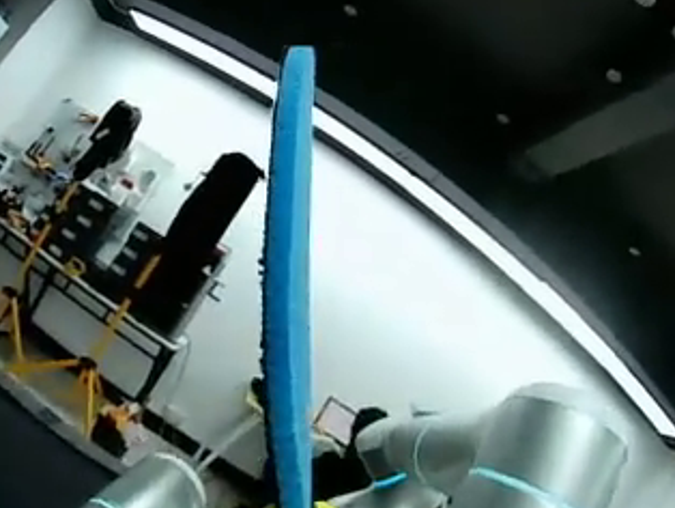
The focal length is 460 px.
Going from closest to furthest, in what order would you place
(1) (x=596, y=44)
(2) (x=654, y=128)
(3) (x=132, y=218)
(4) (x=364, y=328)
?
1. (2) (x=654, y=128)
2. (1) (x=596, y=44)
3. (3) (x=132, y=218)
4. (4) (x=364, y=328)

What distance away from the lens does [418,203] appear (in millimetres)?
3522

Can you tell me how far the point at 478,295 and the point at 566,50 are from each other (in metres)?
2.024

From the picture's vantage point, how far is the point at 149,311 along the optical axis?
2.426 m

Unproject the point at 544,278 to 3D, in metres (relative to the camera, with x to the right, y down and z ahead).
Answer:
(1.547, 0.135, 3.147)

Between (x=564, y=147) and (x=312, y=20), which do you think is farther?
(x=312, y=20)

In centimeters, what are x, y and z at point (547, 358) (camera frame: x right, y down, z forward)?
(182.1, 82.9, 355.3)

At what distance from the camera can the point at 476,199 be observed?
3.175 m

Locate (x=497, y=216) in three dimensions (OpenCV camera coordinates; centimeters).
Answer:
(116.7, -30.3, 318.9)

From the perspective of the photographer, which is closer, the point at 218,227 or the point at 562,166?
the point at 218,227

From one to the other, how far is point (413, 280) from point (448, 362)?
26.83 inches

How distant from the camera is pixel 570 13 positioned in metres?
1.908

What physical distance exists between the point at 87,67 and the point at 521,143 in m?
3.400

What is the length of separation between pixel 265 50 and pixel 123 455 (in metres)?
2.773

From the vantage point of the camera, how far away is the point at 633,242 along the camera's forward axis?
10.548 ft

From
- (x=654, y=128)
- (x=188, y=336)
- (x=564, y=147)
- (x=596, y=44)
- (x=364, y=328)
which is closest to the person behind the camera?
(x=654, y=128)

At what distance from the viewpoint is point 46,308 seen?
2.870 meters

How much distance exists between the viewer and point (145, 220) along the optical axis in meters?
3.058

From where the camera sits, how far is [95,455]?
0.797 meters

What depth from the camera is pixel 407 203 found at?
3.504 m

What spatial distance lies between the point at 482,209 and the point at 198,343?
7.269 feet

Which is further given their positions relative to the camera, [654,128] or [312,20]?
[312,20]

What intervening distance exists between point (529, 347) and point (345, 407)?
5.565ft
